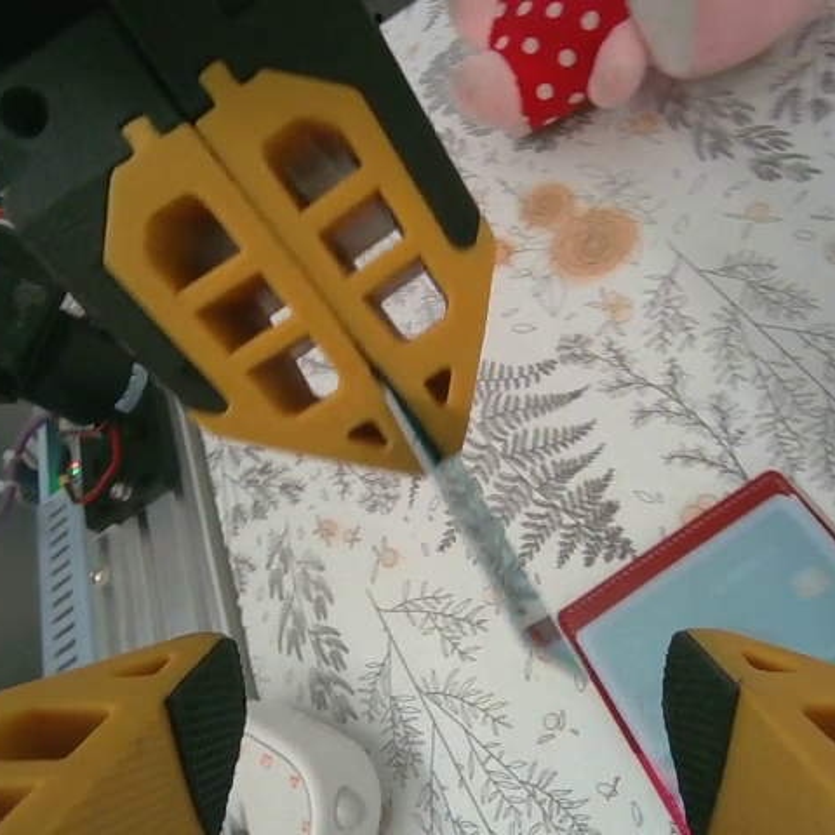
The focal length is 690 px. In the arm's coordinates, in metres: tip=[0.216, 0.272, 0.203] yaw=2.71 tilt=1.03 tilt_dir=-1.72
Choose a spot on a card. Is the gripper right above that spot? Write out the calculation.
Card: at (759, 569)
Spot straight below the gripper: (683, 743)
Error right in the image: about 0.038 m
Error up in the image: about 0.055 m
Image right, in the arm's axes = (cos(yaw), sin(yaw)) = (cos(2.71), sin(2.71)) = (-0.908, 0.418)
Image up, in the arm's axes = (-sin(yaw), cos(yaw)) = (-0.418, -0.908)
Move = error right * image right + error up * image up = 0.038 * (-0.908, 0.418) + 0.055 * (-0.418, -0.908) = (-0.057, -0.034) m
Target = tip + move = (0.216, 0.272) + (-0.057, -0.034) = (0.159, 0.238) m
Length of the move = sqrt((-0.057)^2 + (-0.034)^2) = 0.066 m
Lined up (within 0.02 m)? 0.066 >= 0.02, so no
